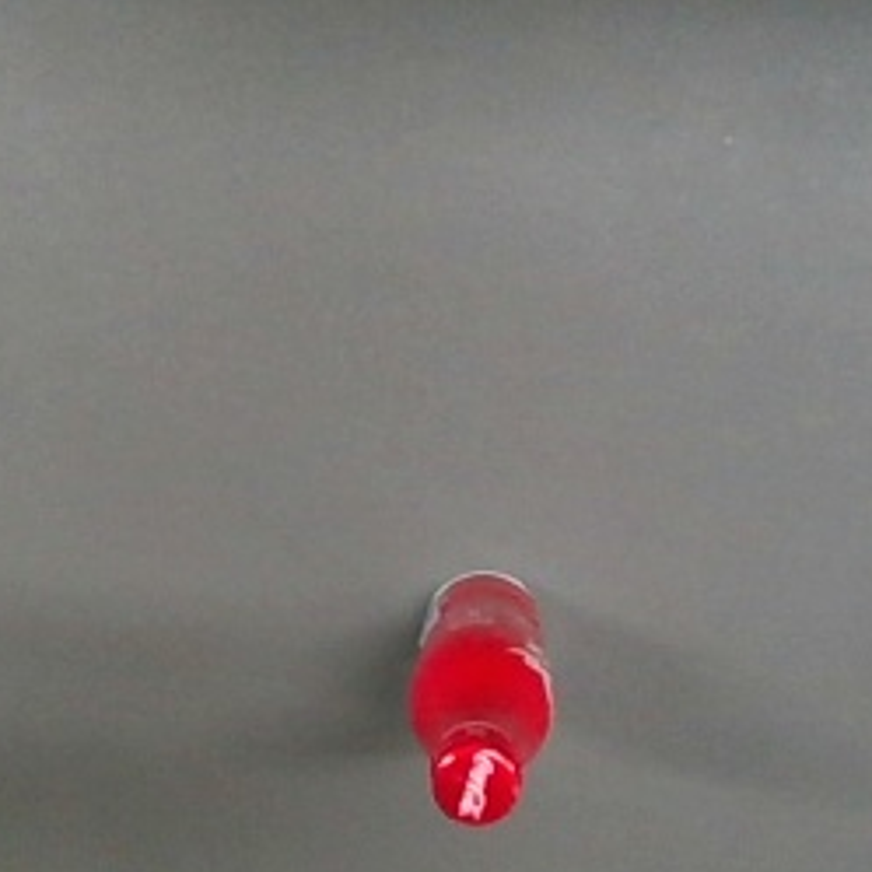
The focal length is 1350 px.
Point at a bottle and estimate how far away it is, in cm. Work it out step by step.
Pixel: (478, 698)
Opposite edges: (411, 698), (551, 698)
Size in the image = 551 − 411 = 140 px
Actual size ≈ 5.0 cm
Distance from the camera = focal length × actual size / size in the image = 1350 × 5.0 / 140 = 48.2 cm
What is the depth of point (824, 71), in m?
0.55
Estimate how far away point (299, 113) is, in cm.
57.2
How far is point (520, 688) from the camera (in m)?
0.47
